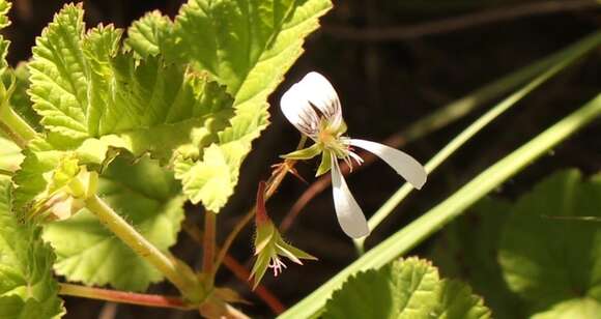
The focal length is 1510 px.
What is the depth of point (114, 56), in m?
0.20
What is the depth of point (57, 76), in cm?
20.2
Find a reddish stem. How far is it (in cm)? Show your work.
Pixel: (239, 272)
Edge pixels: (183, 222), (283, 311)
Size in pixels = sqrt((283 - 183)^2 + (311 - 222)^2) = 134 px
Actual size: about 2.1 cm
Distance from the camera = focal length * actual size / size in pixels = 1510 * 2.1 / 134 = 23.7 cm
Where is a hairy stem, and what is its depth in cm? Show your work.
Pixel: (268, 194)
Edge pixels: (215, 270), (306, 137)
Size in pixels = sqrt((306 - 215)^2 + (270 - 137)^2) = 161 px
Actual size: about 2.1 cm
Distance from the camera = focal length * actual size / size in pixels = 1510 * 2.1 / 161 = 19.7 cm
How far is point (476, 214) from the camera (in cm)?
27.2
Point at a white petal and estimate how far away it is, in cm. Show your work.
Pixel: (346, 205)
Edge pixels: (332, 156), (359, 237)
Size in pixels = sqrt((359 - 332)^2 + (237 - 156)^2) = 85 px
Actual size: about 1.1 cm
Distance from the camera = focal length * actual size / size in pixels = 1510 * 1.1 / 85 = 19.5 cm
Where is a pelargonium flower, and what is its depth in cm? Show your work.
Pixel: (336, 146)
Edge pixels: (294, 84), (367, 233)
Size in pixels = sqrt((367 - 294)^2 + (233 - 84)^2) = 166 px
Actual size: about 2.1 cm
Distance from the camera = focal length * actual size / size in pixels = 1510 * 2.1 / 166 = 19.1 cm
